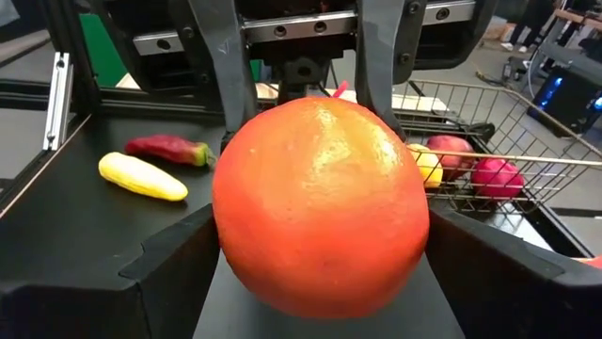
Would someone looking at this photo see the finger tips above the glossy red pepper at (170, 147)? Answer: No
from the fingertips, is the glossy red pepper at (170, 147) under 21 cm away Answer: No
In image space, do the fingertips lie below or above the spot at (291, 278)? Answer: Above
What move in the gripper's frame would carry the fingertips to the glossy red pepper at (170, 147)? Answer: Left: 19.6 cm, down: 7.3 cm, forward: 32.7 cm
